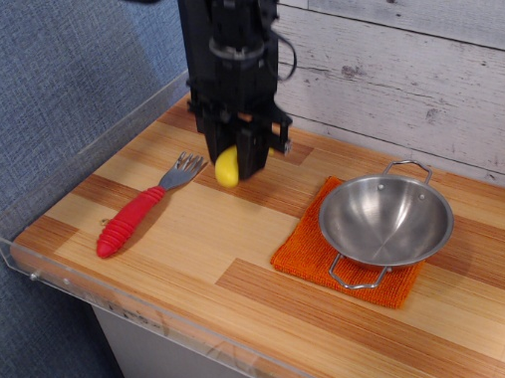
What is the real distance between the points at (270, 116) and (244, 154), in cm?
4.3
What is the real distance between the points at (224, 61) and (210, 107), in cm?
5.2
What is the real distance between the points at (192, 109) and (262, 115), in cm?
8.0
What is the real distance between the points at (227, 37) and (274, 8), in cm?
4.1
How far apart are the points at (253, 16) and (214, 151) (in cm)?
12.4
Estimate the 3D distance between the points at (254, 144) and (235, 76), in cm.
5.5
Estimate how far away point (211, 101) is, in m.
0.49
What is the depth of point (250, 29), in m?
0.43
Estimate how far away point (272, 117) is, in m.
0.46
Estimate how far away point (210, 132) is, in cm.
49.6
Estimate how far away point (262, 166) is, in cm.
51.7
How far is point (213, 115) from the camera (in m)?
0.49
